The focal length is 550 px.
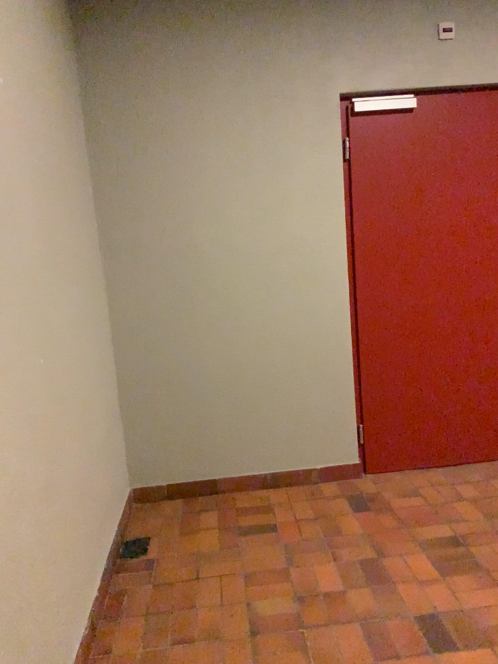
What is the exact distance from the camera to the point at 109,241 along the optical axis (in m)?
2.99

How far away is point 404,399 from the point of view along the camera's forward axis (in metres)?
3.28

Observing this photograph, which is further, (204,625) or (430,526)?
(430,526)

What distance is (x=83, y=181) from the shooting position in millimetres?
2707

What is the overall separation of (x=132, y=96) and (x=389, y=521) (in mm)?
2552

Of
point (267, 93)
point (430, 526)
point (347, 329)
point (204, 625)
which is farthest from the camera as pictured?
point (347, 329)

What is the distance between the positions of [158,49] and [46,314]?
5.65 ft

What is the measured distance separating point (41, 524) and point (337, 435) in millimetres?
1951

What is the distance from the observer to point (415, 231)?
313 centimetres

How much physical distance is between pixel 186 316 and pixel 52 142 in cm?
122

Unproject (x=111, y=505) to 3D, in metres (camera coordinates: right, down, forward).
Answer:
(-0.66, 0.87, 2.65)

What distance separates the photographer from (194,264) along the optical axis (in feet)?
9.99

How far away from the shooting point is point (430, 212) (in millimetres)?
3125

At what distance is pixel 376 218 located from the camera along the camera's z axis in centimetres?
311

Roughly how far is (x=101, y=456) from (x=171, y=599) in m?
0.68

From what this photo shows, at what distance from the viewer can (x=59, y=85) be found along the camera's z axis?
2361 millimetres

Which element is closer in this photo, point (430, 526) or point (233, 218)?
point (430, 526)

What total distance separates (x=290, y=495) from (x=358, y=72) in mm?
2353

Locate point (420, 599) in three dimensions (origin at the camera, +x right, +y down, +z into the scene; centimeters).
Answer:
(67, 107, 215)

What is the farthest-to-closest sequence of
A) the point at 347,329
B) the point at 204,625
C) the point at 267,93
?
the point at 347,329 → the point at 267,93 → the point at 204,625

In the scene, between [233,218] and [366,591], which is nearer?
[366,591]

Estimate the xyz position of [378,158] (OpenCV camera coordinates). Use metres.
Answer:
(0.73, -0.93, 3.06)

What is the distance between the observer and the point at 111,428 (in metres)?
2.81
